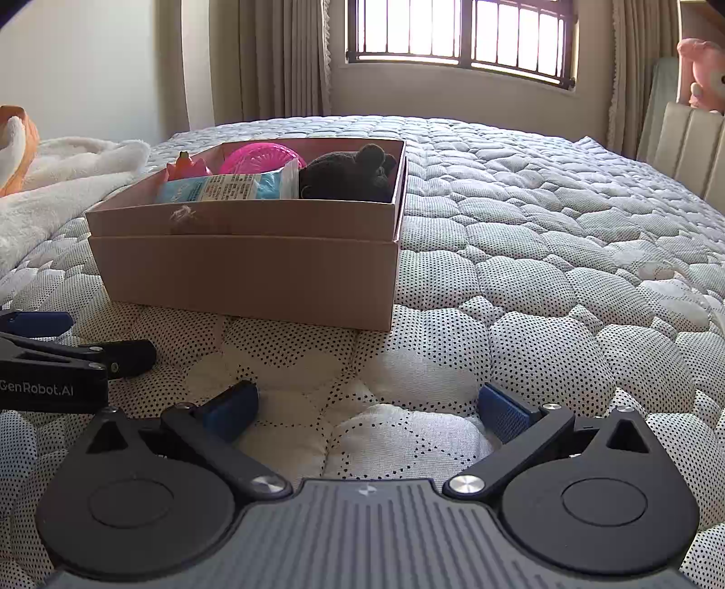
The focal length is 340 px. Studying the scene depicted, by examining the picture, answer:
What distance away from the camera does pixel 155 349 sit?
154 millimetres

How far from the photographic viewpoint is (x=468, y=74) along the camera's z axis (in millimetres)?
1491

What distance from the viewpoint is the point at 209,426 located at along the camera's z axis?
86mm

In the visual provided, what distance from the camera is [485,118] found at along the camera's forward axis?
1617mm

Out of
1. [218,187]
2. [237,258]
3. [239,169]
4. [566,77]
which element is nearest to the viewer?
[237,258]

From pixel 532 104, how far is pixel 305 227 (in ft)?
6.617

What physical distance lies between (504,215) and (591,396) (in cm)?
22.1

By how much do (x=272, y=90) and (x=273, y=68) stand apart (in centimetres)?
14.1

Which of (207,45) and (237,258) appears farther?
(207,45)

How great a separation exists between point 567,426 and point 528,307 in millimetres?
124

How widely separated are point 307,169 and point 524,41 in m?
2.055

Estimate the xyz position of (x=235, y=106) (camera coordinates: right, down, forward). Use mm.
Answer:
(-755, -1144, 1582)

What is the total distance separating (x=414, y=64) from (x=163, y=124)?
1.324 m

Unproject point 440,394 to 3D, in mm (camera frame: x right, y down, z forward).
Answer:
(32, 38, 142)

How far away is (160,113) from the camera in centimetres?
100.3

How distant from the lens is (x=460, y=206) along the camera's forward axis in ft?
1.082

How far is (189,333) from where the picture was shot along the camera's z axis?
0.166 m

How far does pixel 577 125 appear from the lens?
4.946 ft

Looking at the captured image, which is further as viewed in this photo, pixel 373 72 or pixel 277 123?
pixel 373 72

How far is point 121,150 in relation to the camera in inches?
18.16

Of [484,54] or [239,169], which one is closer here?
[239,169]

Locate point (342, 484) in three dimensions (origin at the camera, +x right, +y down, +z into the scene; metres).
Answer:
(-0.005, 0.034, 0.057)

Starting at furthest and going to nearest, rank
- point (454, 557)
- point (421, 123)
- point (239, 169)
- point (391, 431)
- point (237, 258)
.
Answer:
point (421, 123)
point (239, 169)
point (237, 258)
point (391, 431)
point (454, 557)
